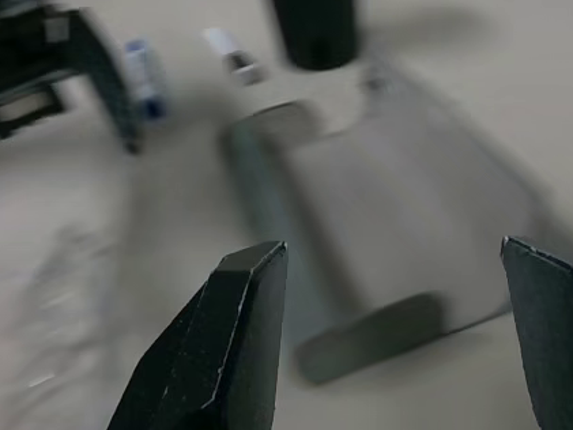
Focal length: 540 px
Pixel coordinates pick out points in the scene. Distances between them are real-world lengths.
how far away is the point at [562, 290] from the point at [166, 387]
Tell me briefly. Somewhere around 2.2 inches.
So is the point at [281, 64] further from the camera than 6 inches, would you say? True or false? True.
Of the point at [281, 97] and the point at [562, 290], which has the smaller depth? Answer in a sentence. It's the point at [562, 290].
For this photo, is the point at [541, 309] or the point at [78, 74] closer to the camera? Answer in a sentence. I'd say the point at [541, 309].
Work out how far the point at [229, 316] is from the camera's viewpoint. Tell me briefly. Depth: 2.9 inches.
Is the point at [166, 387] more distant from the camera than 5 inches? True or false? False.
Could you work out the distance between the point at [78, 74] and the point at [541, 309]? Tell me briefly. Around 7.6 inches.
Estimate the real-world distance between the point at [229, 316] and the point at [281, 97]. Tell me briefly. Somewhere around 10.7 inches.
